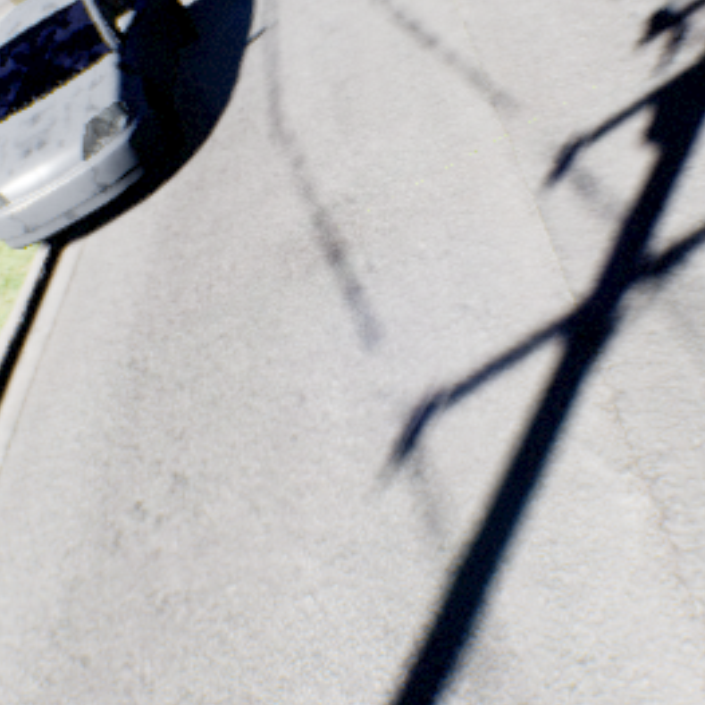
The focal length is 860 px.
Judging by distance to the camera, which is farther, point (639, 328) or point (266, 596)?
point (266, 596)

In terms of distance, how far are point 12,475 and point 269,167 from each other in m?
2.89

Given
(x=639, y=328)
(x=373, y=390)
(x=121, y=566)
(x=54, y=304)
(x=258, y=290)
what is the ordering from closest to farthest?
1. (x=639, y=328)
2. (x=373, y=390)
3. (x=121, y=566)
4. (x=258, y=290)
5. (x=54, y=304)

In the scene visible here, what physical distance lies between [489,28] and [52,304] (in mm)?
4360

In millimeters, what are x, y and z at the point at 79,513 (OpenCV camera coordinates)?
(-1588, 874, 5237)

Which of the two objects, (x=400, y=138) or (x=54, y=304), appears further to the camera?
(x=54, y=304)

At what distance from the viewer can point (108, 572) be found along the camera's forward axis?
4747mm

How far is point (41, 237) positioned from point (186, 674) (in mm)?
4898

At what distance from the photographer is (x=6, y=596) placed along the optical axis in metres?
5.13

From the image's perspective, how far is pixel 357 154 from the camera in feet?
19.9

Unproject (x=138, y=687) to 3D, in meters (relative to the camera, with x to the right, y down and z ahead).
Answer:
(-0.95, 1.40, 4.14)

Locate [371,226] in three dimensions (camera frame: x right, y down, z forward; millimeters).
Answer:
(113, -815, 5372)

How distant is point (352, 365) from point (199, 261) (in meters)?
2.23

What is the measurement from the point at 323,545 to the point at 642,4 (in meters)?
3.83

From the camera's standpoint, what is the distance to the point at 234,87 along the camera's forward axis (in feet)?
27.7

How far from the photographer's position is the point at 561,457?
11.7 feet

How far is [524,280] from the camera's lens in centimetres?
429

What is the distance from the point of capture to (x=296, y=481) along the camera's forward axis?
14.3 ft

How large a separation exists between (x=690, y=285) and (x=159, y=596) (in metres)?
2.84

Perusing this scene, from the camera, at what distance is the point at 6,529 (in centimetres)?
557

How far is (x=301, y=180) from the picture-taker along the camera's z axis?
20.6ft

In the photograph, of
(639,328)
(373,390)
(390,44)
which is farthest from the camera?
(390,44)

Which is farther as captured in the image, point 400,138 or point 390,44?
point 390,44
